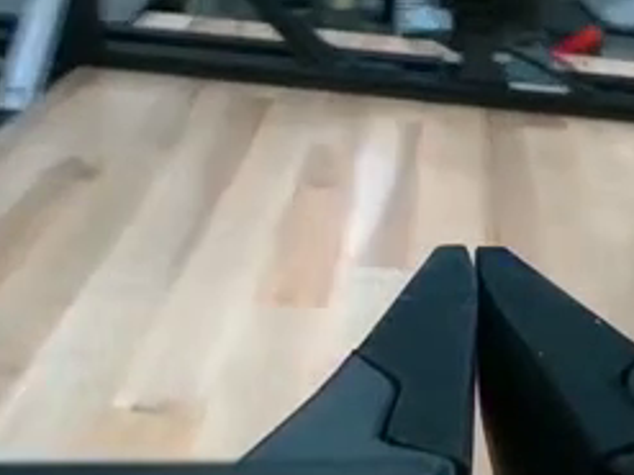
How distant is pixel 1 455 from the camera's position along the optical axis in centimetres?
37.3

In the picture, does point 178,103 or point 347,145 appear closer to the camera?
point 347,145

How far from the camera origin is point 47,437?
1.253 feet

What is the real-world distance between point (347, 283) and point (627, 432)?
42.8 cm

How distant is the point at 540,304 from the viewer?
8.5 centimetres

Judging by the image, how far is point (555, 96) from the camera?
0.720m

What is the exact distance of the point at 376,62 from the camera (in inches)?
29.77

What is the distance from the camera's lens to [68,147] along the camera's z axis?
62.9cm

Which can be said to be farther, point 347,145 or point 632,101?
point 632,101

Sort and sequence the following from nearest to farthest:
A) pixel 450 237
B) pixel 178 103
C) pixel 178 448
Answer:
1. pixel 178 448
2. pixel 450 237
3. pixel 178 103

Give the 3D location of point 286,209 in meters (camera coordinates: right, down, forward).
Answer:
(-0.019, -0.020, 0.560)

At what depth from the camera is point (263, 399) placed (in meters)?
0.404

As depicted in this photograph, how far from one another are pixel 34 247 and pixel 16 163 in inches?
4.70

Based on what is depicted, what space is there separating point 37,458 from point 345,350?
14.9 cm

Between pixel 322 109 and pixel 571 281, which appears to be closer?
pixel 571 281

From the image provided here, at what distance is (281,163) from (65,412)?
0.275m

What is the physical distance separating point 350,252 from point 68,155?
230 mm

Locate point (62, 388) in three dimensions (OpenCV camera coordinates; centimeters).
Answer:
(-11.5, 6.8, 40.9)

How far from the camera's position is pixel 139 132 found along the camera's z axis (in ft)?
2.153

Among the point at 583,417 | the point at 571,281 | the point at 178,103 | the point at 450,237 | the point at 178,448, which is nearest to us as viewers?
the point at 583,417

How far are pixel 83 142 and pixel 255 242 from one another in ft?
0.629

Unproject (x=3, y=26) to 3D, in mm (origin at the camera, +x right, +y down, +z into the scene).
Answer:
(-288, -196, 794)

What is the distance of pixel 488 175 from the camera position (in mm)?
613
